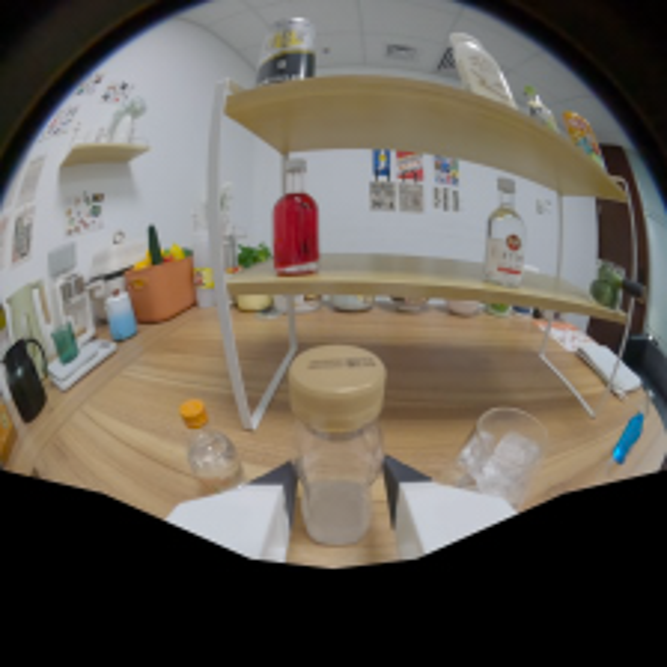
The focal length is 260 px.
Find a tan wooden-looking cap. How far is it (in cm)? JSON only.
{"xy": [332, 388], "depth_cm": 8.8}
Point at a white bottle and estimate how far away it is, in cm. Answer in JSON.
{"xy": [203, 263], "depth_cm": 62.6}
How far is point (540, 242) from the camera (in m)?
1.649
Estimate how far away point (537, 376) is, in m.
0.327
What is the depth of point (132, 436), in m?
0.221
